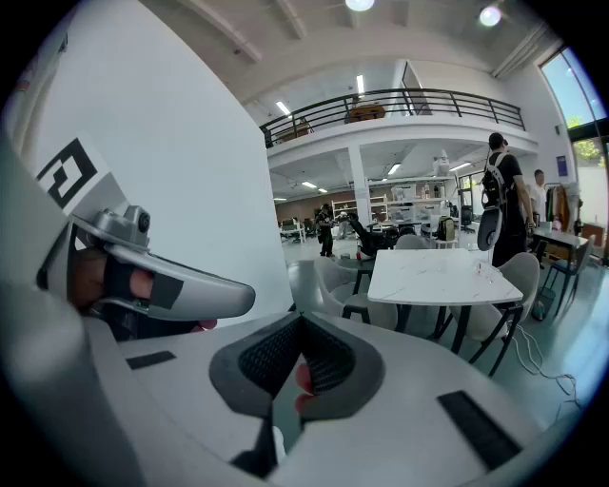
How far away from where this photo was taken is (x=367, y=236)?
2.18m

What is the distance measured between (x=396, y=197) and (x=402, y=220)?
48.8 cm

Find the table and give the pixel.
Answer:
(439,276)

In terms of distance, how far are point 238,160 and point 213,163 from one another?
256 millimetres

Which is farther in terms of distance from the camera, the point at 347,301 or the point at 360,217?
the point at 360,217

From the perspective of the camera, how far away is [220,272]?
32.24 inches

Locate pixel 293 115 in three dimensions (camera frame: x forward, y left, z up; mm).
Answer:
(2697, 254, 2942)

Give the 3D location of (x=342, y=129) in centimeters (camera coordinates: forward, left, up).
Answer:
(232.2, -72.4, 217.8)

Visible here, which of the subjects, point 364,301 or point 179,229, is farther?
point 364,301

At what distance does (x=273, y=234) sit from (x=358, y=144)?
96.92 inches

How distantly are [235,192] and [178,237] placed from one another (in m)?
0.53

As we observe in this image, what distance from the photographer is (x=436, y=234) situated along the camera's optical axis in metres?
2.17

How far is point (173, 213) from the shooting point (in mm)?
563

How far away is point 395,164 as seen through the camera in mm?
3502

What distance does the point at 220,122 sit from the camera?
782 millimetres

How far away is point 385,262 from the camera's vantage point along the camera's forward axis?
848 millimetres

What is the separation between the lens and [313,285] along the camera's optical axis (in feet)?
7.30

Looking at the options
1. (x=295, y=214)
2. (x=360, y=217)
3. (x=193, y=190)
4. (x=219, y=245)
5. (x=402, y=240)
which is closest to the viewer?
(x=193, y=190)
